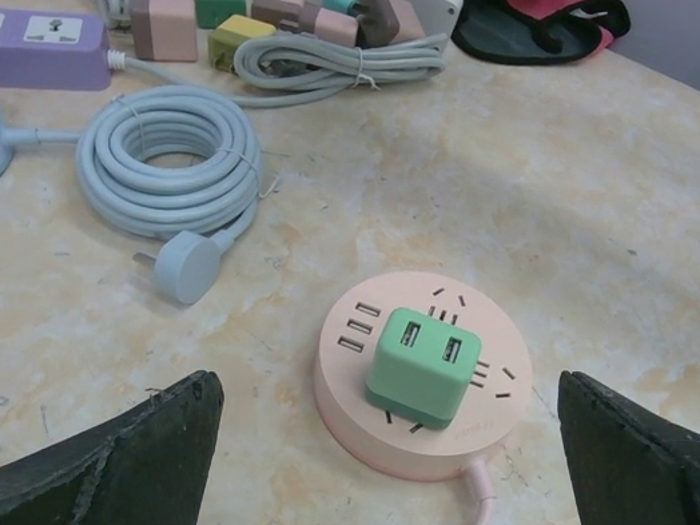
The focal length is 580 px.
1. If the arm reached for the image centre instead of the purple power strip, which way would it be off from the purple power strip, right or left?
Right
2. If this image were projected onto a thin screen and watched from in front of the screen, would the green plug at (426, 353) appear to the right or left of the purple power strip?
Right
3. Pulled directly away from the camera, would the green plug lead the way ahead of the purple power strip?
No
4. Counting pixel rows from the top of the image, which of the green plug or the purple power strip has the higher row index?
The green plug
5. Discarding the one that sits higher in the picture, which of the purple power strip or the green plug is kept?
The green plug
